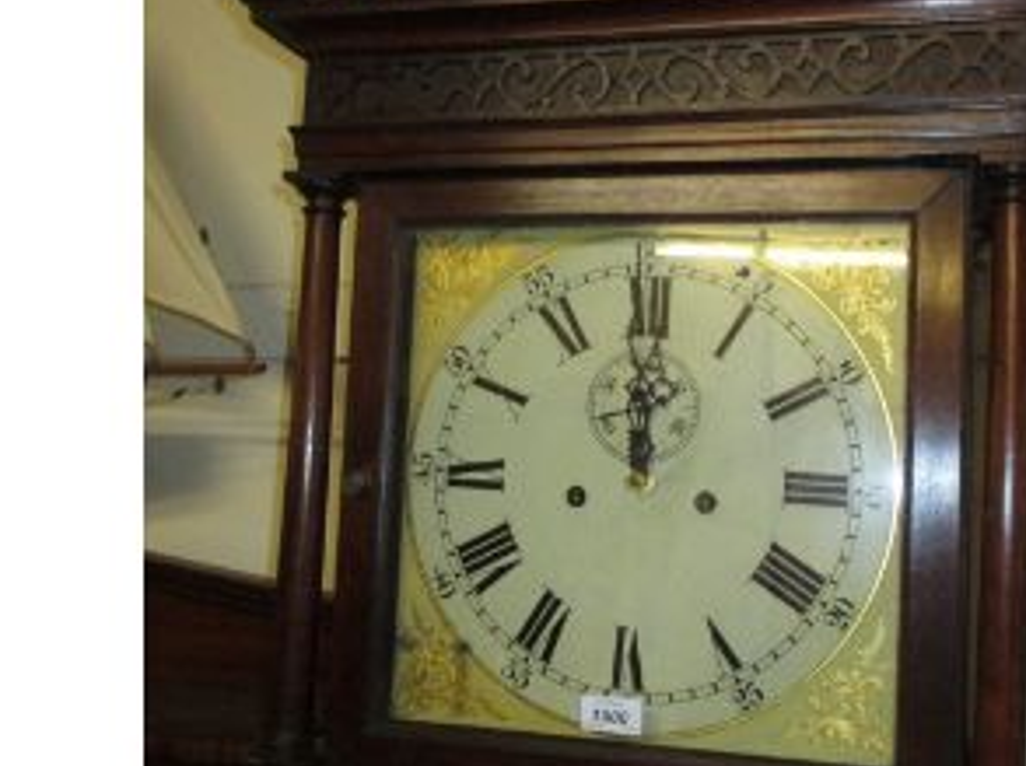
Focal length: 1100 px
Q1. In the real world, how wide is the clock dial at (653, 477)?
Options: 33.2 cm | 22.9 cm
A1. 33.2 cm

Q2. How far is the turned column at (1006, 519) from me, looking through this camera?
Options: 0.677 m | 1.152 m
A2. 0.677 m

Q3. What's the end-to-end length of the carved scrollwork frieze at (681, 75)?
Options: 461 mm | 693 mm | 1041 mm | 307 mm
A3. 461 mm

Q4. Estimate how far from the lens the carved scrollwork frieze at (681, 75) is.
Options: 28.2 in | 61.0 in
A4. 28.2 in

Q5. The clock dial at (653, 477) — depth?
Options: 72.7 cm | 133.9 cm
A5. 72.7 cm

